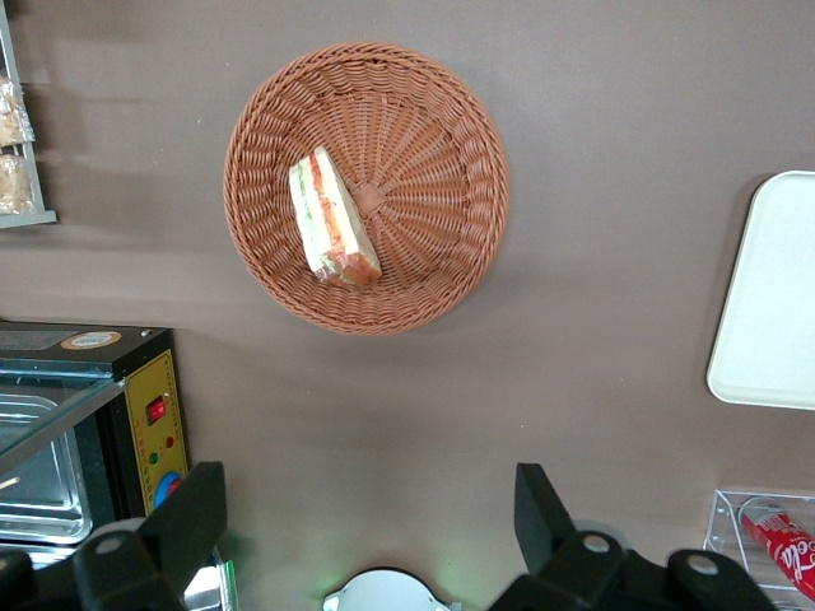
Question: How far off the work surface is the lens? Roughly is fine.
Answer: 57cm

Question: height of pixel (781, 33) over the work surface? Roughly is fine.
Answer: 0cm

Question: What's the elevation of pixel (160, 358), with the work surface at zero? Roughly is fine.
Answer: 4cm

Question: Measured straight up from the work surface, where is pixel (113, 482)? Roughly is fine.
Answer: 13cm

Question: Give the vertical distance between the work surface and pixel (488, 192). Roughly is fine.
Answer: 4cm

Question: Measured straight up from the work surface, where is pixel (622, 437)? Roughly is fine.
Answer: 0cm

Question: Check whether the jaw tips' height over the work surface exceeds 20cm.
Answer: Yes

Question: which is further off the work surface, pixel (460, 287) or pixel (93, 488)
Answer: Pixel (93, 488)

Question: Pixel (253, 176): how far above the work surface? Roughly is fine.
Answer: 3cm

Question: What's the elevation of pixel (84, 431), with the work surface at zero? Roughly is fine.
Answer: 13cm

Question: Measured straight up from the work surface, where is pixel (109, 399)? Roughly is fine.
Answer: 14cm

